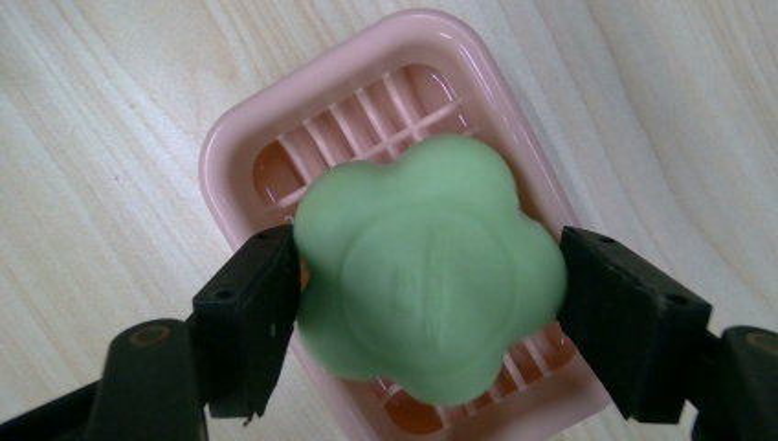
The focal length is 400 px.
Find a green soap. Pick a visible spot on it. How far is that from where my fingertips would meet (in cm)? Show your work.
Where the fingertips would meet: at (419, 243), depth ~ 11.2 cm
Green soap: at (439, 276), depth ~ 6.9 cm
Forward = object depth - fingertip depth = 6.9 - 11.2 = -4.3 cm
Right of the fingertips ~ 0.0 cm
Down from the fingertips ~ 0.3 cm
Straight-line distance = sqrt(forward**2 + right**2 + down**2) = sqrt((-4.3)**2 + 0.0**2 + 0.3**2) = 4.3 cm
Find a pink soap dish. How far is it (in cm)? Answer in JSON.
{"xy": [406, 85], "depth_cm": 11.9}
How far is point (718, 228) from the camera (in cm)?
13.6
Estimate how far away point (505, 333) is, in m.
0.071
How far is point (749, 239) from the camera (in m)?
0.136
